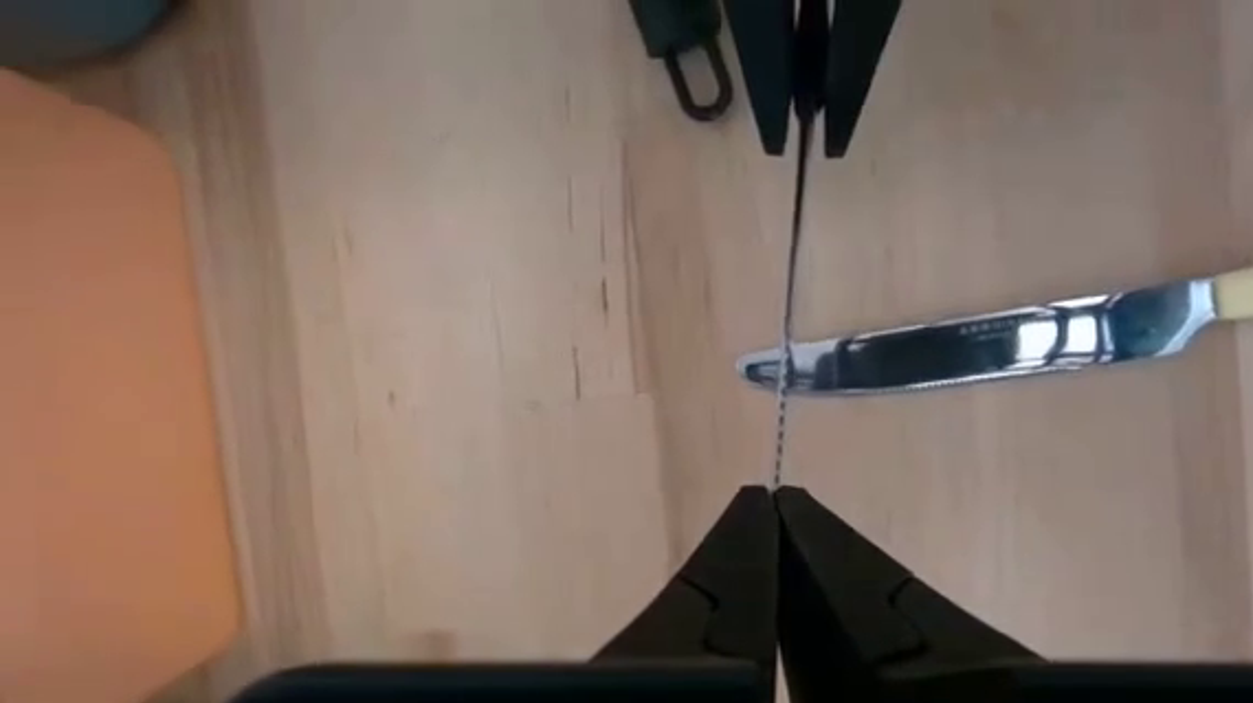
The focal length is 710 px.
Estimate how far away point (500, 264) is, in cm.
19.7
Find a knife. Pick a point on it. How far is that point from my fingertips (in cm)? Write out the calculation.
Where the fingertips would meet: pixel (775, 526), depth ~ 11.0 cm
Knife: pixel (1078, 332), depth ~ 16.3 cm
Ahead = object depth - fingertip depth = 16.3 - 11.0 = 5.3 cm
Right of the fingertips ~ 7.5 cm
Down from the fingertips ~ -3.5 cm
Total distance = sqrt(ahead**2 + right**2 + down**2) = sqrt(5.3**2 + 7.5**2 + (-3.5)**2) = 9.8 cm
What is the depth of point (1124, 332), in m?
0.161
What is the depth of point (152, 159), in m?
0.211
